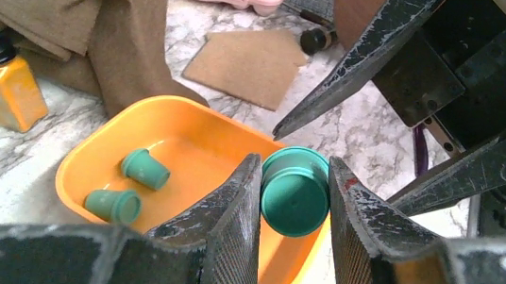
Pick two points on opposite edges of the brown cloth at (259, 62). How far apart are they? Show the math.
Physical span ≈ 15.1 cm
Opposite edges: (206, 42), (295, 76)
Apparent span = √((295 − 206)² + (76 − 42)²) = 95 px
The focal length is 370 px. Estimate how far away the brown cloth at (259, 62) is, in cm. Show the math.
Distance = focal length × physical span / apparent span = 370 × 15.1 / 95 = 58.8 cm
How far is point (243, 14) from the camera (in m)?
0.69
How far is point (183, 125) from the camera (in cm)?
43.6
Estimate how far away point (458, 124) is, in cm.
20.1
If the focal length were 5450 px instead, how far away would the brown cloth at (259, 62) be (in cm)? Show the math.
Distance = focal length × physical span / apparent span = 5450 × 15.1 / 95 = 866.3 cm
